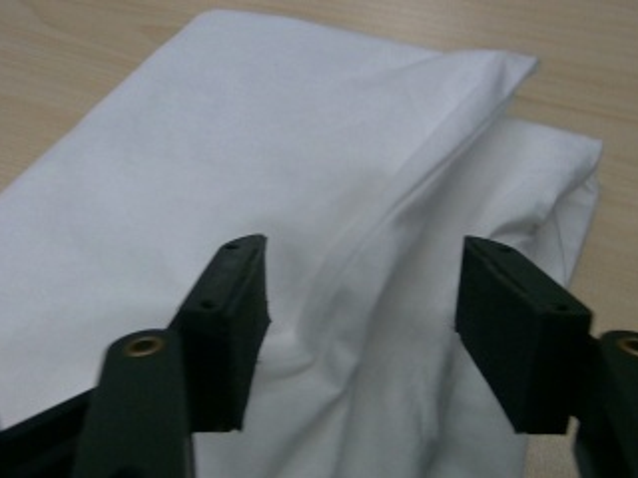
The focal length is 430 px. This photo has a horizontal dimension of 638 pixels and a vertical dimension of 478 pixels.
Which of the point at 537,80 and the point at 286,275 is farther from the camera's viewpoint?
the point at 537,80

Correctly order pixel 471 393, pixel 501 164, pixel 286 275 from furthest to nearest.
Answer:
1. pixel 501 164
2. pixel 286 275
3. pixel 471 393

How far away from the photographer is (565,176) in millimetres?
158

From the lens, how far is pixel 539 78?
0.200 meters

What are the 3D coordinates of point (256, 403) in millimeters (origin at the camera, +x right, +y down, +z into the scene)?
(-16, 41, 108)

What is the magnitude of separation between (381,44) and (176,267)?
0.469 ft

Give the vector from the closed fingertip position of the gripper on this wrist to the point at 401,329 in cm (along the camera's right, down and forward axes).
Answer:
(1.4, 1.9, 1.0)

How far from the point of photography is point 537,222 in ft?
0.484

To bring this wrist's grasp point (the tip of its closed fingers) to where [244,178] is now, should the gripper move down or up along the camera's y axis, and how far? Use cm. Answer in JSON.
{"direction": "up", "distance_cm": 3.0}

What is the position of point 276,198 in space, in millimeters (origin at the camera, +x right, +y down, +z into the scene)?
(-16, -15, 164)

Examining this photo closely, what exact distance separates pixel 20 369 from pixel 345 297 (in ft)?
0.336

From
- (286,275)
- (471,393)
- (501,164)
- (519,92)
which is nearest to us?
(471,393)

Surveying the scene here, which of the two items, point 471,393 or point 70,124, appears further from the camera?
point 70,124

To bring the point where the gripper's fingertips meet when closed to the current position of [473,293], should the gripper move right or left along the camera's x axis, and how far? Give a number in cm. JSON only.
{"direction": "right", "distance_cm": 2.3}

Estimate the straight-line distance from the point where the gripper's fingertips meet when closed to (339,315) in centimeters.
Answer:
1.9

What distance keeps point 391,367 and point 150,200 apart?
111 mm

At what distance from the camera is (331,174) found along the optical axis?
0.553 feet

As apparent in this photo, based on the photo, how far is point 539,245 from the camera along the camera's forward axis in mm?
147

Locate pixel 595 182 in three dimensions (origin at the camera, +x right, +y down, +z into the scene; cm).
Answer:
(10.6, -2.2, 16.5)

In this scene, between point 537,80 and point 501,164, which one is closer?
point 501,164

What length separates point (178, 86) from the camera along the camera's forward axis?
0.667 ft

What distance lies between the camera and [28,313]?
5.64 inches

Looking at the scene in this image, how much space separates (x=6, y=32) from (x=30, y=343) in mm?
184

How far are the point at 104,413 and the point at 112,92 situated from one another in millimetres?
188

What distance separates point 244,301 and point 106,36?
8.39 inches

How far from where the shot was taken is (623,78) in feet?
0.655

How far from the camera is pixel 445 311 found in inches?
4.93
